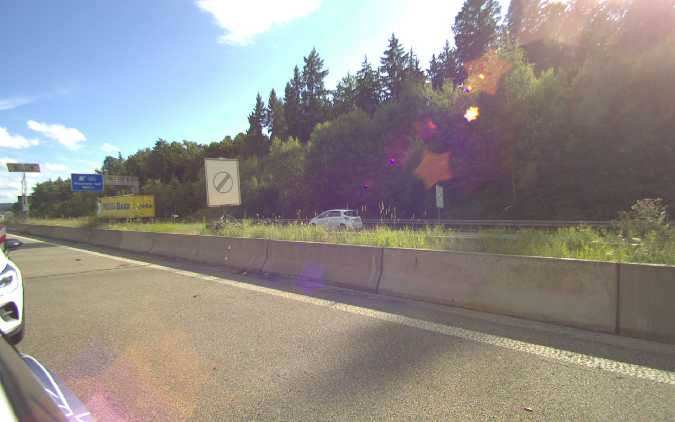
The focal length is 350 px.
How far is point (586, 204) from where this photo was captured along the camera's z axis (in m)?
23.7

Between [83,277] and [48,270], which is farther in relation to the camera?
[48,270]

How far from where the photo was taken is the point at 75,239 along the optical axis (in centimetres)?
2076

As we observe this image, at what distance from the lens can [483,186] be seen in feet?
95.9

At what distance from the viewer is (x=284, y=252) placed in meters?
8.52

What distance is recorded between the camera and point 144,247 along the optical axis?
14.1 meters

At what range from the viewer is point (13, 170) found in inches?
1522

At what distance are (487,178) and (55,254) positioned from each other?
2566 cm

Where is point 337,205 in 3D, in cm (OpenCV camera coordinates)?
(54, -44, 3810)

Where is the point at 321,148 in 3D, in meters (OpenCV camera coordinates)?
(-1.10, -6.15, 36.45)

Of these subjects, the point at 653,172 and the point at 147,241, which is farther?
the point at 653,172

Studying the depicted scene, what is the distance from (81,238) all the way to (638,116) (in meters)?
33.1

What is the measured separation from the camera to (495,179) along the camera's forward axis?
2569 centimetres

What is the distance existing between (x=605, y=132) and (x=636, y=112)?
1662 mm

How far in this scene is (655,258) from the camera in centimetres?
455

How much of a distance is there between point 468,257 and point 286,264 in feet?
14.1

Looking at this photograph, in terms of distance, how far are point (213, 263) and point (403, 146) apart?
29.1 metres

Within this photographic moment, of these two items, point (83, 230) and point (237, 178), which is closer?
point (237, 178)

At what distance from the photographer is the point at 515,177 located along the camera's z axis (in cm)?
2359

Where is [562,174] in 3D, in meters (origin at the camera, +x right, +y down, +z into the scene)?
(14.95, -2.19, 22.78)

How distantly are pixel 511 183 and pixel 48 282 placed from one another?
26469 mm

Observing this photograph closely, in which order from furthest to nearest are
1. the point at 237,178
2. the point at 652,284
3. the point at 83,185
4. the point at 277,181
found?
the point at 83,185 → the point at 277,181 → the point at 237,178 → the point at 652,284

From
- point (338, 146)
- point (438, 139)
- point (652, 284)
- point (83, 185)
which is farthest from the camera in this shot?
point (83, 185)
